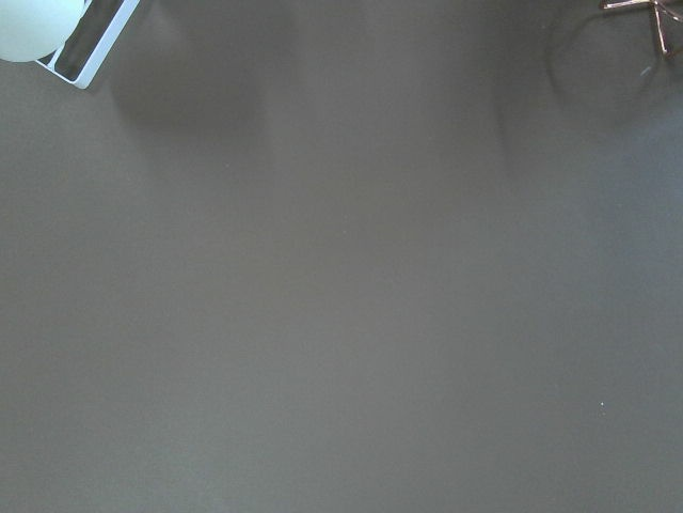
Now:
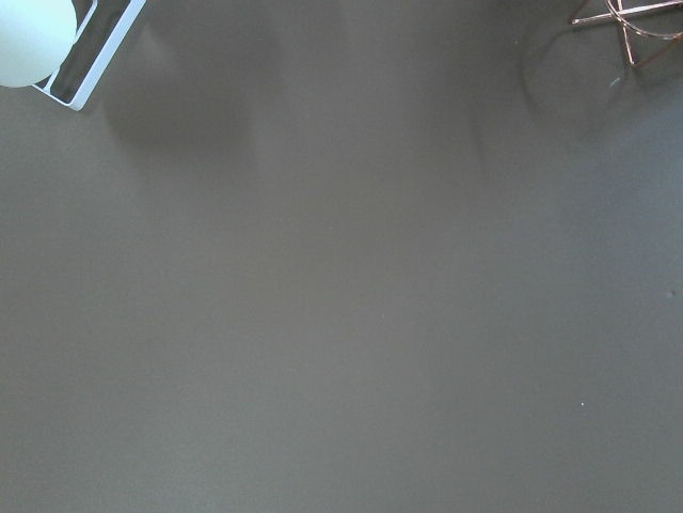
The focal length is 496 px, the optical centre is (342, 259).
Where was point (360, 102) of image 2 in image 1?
[378, 85]
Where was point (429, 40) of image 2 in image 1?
[453, 22]
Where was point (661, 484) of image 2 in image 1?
[678, 487]
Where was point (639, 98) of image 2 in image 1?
[671, 89]
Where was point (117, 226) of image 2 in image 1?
[123, 210]
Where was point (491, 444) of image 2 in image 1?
[505, 443]
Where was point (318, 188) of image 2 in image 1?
[333, 175]
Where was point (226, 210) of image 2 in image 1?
[237, 196]
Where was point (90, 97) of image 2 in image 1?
[96, 75]
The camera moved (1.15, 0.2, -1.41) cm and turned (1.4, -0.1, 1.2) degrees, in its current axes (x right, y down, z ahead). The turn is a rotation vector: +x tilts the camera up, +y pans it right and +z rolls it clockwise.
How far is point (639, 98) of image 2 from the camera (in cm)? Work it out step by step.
In image 1: (671, 89)
Lens distortion: small
Corrected for the turn = (671, 89) rotated by (-1.4, 0.1, -1.2) degrees = (666, 95)
Disparity in x = 666 - 639 = 27 px
Pixels from centre = 666 - 342 = 324 px
Depth = (focal length * move right - pixels from centre * move ahead) / disparity = (496 * 1.15 - 324 * (-1.41)) / 27 = (570.4 - (-456.84)) / 27 = 1027.24 / 27 = 38.0 cm
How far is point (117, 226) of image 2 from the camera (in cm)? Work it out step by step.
In image 1: (123, 210)
Lens distortion: small
Corrected for the turn = (123, 210) rotated by (-1.4, 0.1, -1.2) degrees = (124, 227)
Disparity in x = 124 - 117 = 7 px, too small to triangulate
Depth ≈ 40.2 cm
